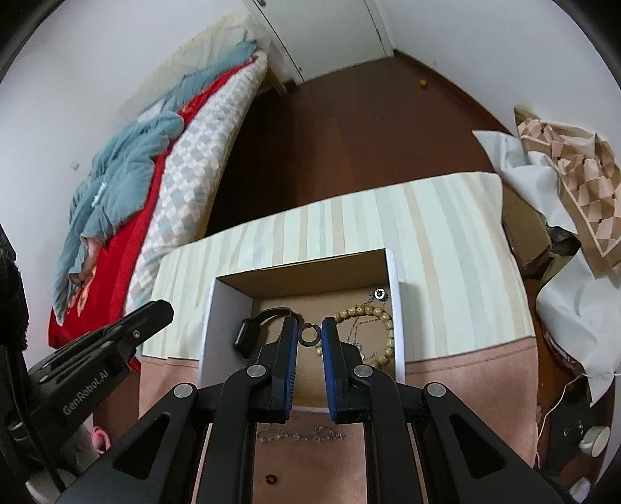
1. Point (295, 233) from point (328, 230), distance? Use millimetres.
46 mm
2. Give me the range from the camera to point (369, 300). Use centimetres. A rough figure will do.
24 cm
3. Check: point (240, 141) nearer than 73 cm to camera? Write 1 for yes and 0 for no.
0
